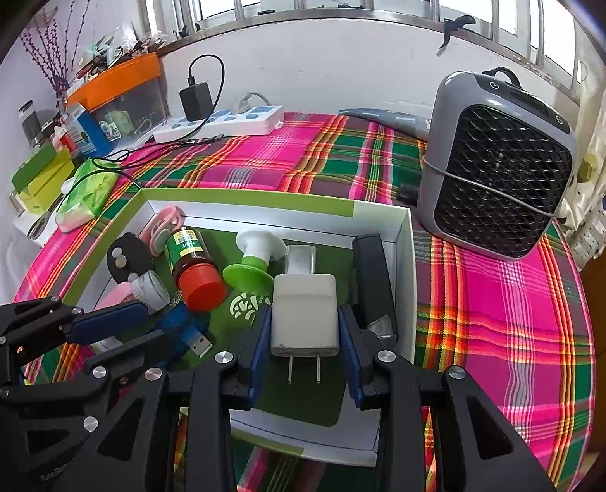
The distance from the surface at [343, 111] to the surface at [250, 315] is 367 millimetres.
Of the surface at [343, 111] and the surface at [188, 286], the more remote from the camera is the surface at [343, 111].
The image puts the surface at [230, 378] at a depth of 71 millimetres.
Taking depth into account, the surface at [188, 286] and the surface at [200, 352] are 40 millimetres apart.
Between the surface at [250, 315] and the surface at [277, 336], the one that lies farther from the camera is the surface at [250, 315].
